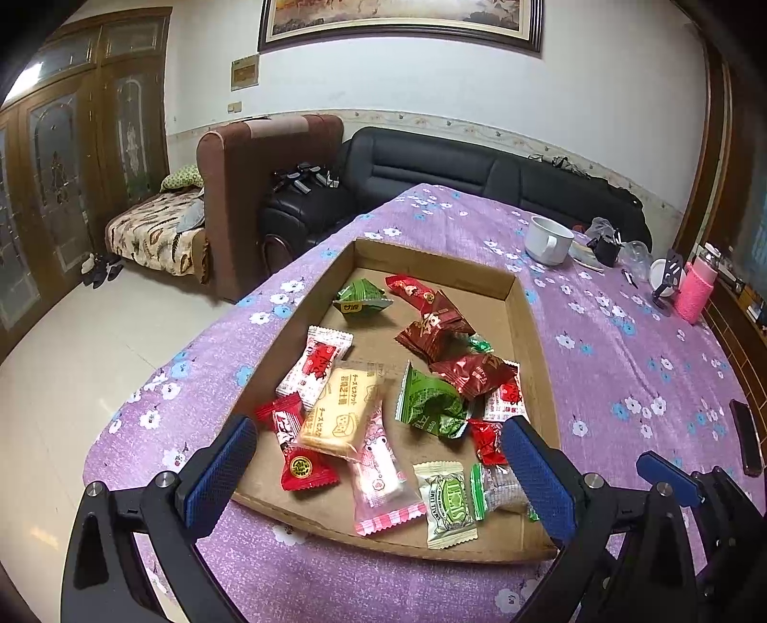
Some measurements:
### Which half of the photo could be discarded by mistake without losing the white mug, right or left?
left

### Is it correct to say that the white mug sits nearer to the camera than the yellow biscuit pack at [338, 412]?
no

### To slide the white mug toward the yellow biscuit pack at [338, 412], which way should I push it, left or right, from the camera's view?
left

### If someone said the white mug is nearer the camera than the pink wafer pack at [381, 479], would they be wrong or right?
wrong

